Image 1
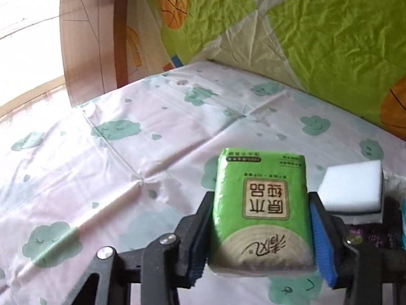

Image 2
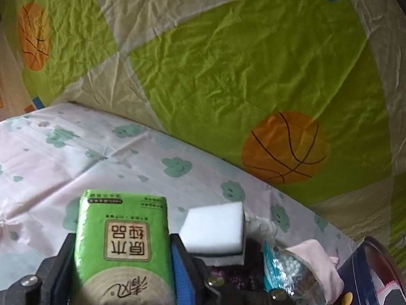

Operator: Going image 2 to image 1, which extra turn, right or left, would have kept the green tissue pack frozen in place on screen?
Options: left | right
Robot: right
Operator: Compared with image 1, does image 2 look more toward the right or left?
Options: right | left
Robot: right
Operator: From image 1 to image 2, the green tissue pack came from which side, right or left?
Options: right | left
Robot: right
